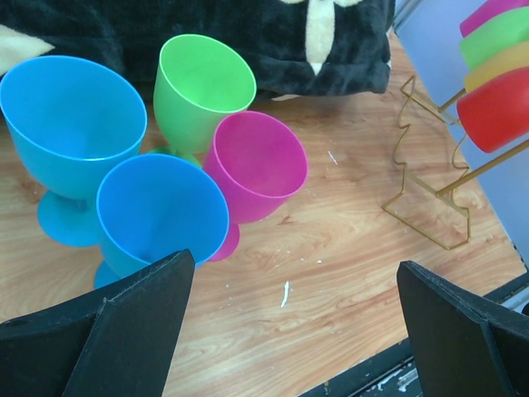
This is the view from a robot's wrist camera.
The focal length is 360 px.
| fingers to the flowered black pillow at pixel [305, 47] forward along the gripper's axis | 327 millimeters. |
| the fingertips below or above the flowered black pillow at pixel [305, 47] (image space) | Below. |
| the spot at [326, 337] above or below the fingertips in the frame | Below. |
